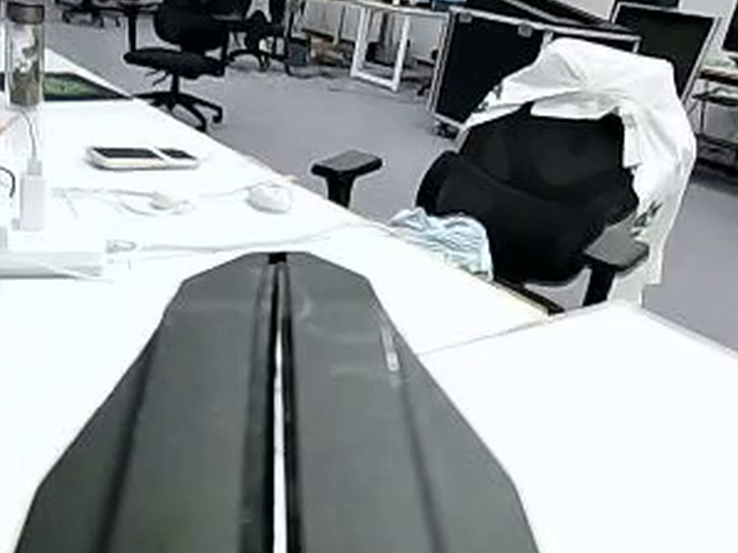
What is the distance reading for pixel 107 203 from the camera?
0.88 meters

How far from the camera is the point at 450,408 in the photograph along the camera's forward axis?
2.72 inches

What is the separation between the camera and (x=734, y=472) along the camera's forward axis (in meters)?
0.61

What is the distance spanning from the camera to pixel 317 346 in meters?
0.07

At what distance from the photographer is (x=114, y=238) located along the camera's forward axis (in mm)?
787

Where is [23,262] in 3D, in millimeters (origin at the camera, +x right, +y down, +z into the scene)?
(-324, -12, 666)

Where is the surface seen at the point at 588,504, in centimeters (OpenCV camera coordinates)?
(14.3, 15.0, 53.6)

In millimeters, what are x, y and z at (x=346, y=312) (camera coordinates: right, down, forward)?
(-2, 4, 78)

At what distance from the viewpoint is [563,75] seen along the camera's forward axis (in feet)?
6.21

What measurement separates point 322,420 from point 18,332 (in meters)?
0.59

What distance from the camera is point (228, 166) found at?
43.29 inches

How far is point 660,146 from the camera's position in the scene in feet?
5.99

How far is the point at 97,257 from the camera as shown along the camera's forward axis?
70.1 cm
